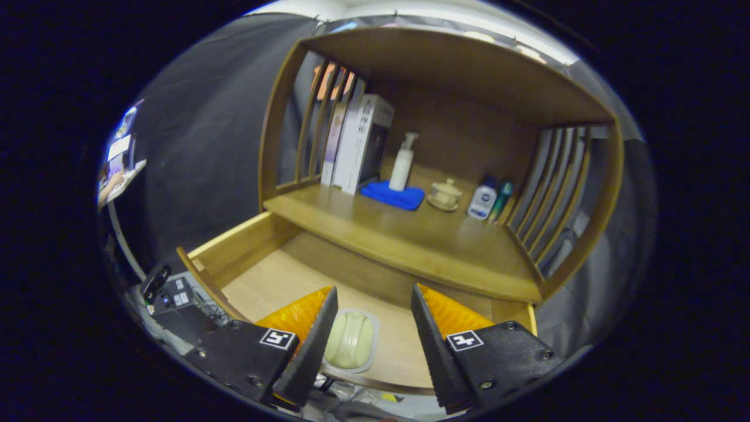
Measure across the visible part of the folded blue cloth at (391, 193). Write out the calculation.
True size: about 14.2 cm
Edge pixels: (363, 187), (421, 201)
Size in pixels = sqrt((421 - 363)^2 + (201 - 187)^2) = 60 px
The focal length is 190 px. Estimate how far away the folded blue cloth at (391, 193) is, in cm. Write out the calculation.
Depth = focal length * true size / size in pixels = 190 * 14.2 / 60 = 45.0 cm
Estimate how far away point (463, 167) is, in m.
0.481
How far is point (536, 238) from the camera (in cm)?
28.2
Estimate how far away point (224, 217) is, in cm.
99.8
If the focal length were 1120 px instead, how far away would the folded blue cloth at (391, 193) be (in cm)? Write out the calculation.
Depth = focal length * true size / size in pixels = 1120 * 14.2 / 60 = 265.1 cm
